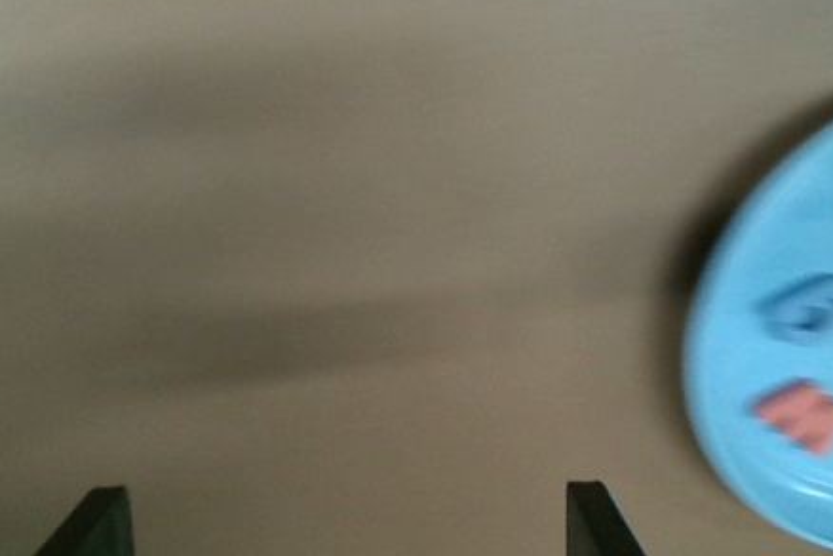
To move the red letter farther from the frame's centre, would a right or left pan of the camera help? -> left
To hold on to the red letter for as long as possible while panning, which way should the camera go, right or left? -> right
